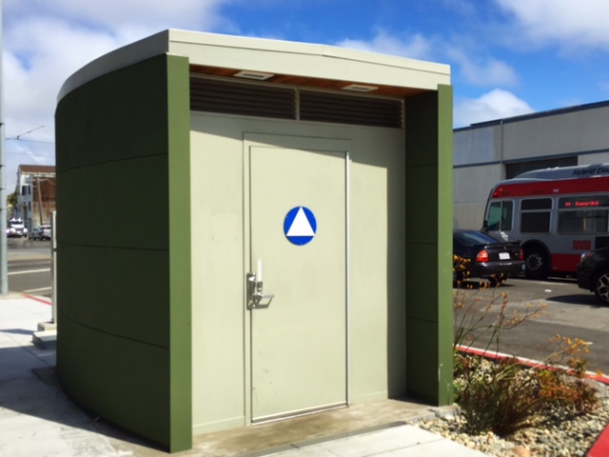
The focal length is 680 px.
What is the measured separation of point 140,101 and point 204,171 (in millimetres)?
763

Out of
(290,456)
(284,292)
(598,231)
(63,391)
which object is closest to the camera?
(290,456)

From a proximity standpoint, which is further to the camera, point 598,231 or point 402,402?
point 598,231

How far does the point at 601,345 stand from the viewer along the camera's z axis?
31.6 ft

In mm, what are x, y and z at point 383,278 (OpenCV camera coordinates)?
(791, 497, 6730)

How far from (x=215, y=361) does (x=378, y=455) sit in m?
1.55

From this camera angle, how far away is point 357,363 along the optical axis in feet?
21.5

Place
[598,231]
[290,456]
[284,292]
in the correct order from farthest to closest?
[598,231]
[284,292]
[290,456]

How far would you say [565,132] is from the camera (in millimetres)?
28547

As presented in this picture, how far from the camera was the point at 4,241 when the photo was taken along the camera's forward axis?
17.9 m

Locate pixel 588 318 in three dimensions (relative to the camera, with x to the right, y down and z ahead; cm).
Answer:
(506, 160, 1204)

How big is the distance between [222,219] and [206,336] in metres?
1.00

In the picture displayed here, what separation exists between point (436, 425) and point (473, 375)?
1336 millimetres

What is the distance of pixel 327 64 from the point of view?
588cm

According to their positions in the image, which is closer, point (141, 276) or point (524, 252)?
point (141, 276)

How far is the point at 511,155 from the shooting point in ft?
102

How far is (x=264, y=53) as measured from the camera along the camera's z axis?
5582 millimetres

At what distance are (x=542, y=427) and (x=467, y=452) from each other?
1.02 metres

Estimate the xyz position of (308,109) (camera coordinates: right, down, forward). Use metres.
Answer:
(0.04, -1.11, 6.30)

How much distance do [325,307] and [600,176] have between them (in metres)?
14.6

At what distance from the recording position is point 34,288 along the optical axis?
19938 mm

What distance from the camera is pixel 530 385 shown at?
6.43 metres

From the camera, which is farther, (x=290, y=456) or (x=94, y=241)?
(x=94, y=241)
